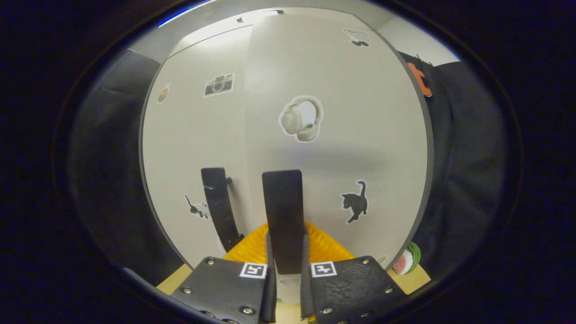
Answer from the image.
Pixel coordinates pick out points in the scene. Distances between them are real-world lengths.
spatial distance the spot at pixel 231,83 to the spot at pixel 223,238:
23 cm
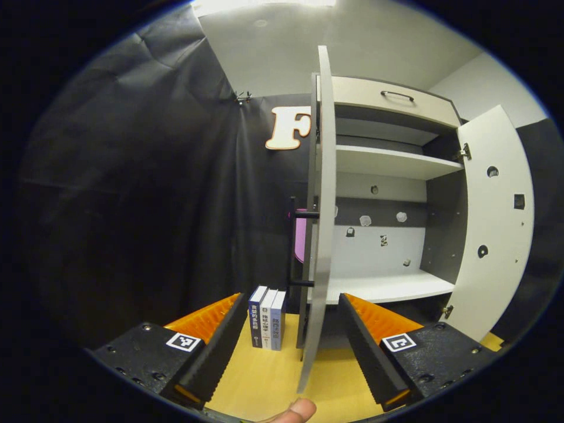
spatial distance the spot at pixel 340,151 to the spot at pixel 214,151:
53 cm
